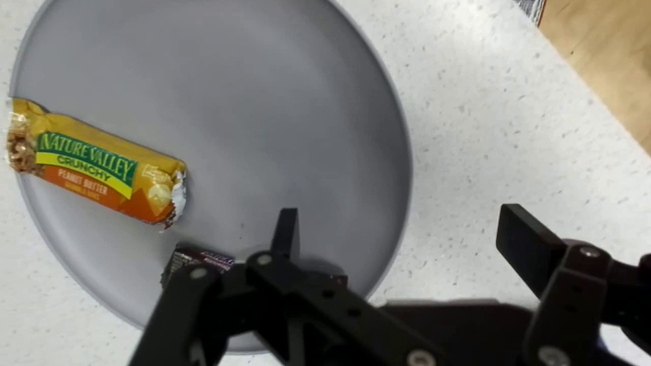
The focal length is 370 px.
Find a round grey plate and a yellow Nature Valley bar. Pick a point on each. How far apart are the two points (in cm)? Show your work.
Round grey plate: at (228, 101), depth ≈ 22.9 cm
Yellow Nature Valley bar: at (94, 163), depth ≈ 22.4 cm
Gap across the image ≈ 8.8 cm
Depth gap = 22.9 - 22.4 = 0.5 cm
Total distance = √(gap across the image² + depth gap²) = √(8.8² + 0.5²) = 8.8 cm
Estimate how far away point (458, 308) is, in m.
0.09
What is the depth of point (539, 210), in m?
0.22
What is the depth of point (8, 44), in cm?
24.7
